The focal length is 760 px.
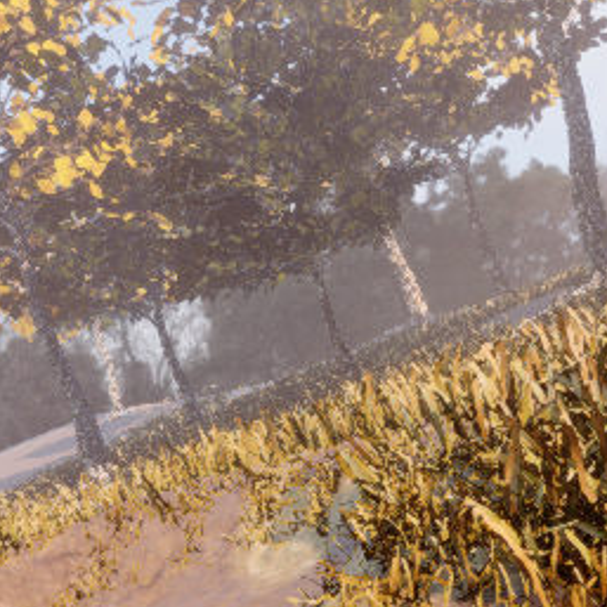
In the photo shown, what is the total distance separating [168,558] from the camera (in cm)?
1295

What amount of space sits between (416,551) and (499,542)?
74cm

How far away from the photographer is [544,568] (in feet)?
17.0

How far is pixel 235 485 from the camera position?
46.6 feet

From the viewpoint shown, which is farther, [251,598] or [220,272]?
[220,272]

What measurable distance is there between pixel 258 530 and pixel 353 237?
26900 millimetres

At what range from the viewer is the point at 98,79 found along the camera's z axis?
42406 millimetres

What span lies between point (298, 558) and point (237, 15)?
1485 inches

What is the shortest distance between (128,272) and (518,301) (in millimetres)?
24702

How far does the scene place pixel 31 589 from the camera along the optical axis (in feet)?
42.1

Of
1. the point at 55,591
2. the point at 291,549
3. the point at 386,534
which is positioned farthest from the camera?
the point at 55,591

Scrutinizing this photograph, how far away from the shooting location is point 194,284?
40.5 metres

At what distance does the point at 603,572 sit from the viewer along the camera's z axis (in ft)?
15.9

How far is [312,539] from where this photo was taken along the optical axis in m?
11.6

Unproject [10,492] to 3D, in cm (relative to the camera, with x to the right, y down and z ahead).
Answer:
(-1963, 1293, 5000)

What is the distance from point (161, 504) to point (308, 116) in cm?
2685

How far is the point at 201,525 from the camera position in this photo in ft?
45.0

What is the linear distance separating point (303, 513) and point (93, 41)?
3575cm

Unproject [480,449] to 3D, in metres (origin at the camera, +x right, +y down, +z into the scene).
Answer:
(1.95, 1.64, 8.08)

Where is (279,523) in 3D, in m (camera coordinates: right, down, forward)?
(-0.41, 3.82, 12.55)

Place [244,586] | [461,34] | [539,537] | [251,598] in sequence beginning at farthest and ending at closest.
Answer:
[461,34]
[244,586]
[251,598]
[539,537]

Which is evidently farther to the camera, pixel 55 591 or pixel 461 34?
pixel 461 34
